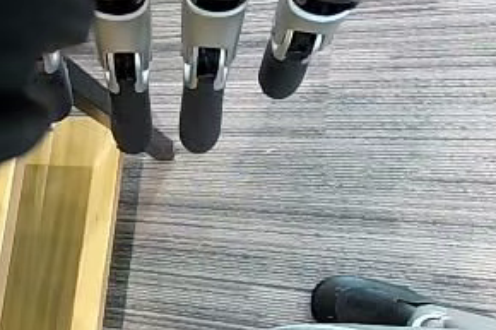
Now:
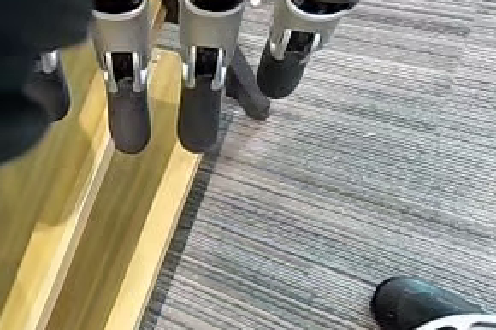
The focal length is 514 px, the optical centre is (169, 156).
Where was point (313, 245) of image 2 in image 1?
[246, 267]
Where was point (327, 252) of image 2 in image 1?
[259, 270]
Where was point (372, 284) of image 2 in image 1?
[307, 291]
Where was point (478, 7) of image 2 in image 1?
hidden
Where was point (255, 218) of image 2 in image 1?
[186, 254]
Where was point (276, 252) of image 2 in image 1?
[213, 283]
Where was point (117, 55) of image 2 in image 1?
on the gripper
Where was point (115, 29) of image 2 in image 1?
on the gripper
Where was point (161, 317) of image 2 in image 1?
out of view
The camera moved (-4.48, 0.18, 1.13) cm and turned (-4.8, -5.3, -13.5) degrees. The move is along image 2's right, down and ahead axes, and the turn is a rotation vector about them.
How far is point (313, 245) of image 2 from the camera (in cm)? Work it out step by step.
Match in image 1: (246, 267)
Lens distortion: small
Without the rotation = (246, 267) rotated by (4.8, 5.3, 13.5) degrees = (270, 245)
Parallax in x = 270 - 313 = -43 px
Pixels from centre = 270 - 169 = 101 px
Depth = (focal length × move right - pixels from centre × move ahead) / parallax = (514 × (-4.48) - 101 × 1.13) / (-43) = (-2302.72 - 114.13) / (-43) = -2416.85 / (-43) = 56.2 cm
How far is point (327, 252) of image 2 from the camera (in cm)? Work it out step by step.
Match in image 1: (259, 270)
Lens distortion: small
Without the rotation = (259, 270) rotated by (4.8, 5.3, 13.5) degrees = (282, 251)
Parallax in x = 282 - 327 = -45 px
Pixels from centre = 282 - 169 = 113 px
Depth = (focal length × move right - pixels from centre × move ahead) / parallax = (514 × (-4.48) - 113 × 1.13) / (-45) = (-2302.72 - 127.69) / (-45) = -2430.41 / (-45) = 54.0 cm
